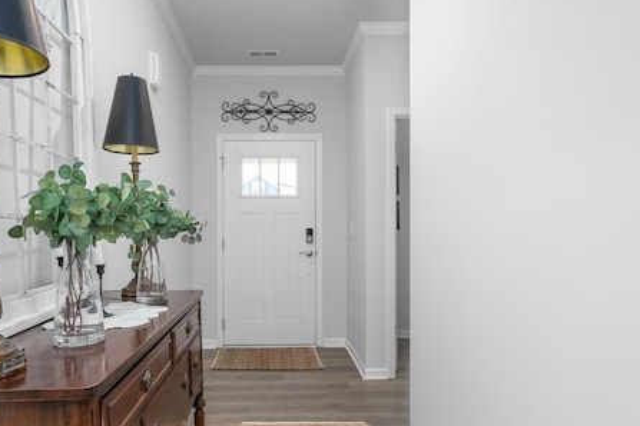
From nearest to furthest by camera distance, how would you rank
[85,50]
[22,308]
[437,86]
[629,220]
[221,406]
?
[629,220] → [22,308] → [85,50] → [437,86] → [221,406]

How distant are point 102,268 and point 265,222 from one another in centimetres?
311

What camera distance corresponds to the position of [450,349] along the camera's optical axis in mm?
1983

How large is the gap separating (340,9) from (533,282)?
8.54 feet

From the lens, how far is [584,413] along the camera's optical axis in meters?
1.16

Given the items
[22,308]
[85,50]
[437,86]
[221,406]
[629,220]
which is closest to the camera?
[629,220]

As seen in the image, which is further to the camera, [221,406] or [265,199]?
[265,199]

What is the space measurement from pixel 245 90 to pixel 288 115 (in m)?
0.47

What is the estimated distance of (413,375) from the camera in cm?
249

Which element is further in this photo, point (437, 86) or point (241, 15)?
point (241, 15)

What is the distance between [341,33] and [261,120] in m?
1.18

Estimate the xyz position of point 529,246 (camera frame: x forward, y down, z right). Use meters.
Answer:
(1.41, 0.10, 0.60)

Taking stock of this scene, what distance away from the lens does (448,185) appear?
6.68 ft

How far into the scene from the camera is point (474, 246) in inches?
69.8

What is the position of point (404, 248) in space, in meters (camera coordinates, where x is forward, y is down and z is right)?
(5.10, 0.38, 0.88)

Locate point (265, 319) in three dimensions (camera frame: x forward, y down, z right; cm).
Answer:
(452, 104, -54)

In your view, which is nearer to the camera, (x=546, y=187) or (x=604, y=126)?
(x=604, y=126)

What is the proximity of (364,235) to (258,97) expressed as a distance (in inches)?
70.6

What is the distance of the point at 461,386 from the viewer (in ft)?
6.10

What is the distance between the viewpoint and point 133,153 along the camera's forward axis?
1.86m

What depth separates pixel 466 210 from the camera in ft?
6.08

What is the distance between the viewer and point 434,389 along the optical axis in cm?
216

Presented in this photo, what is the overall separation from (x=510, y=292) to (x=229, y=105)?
356cm
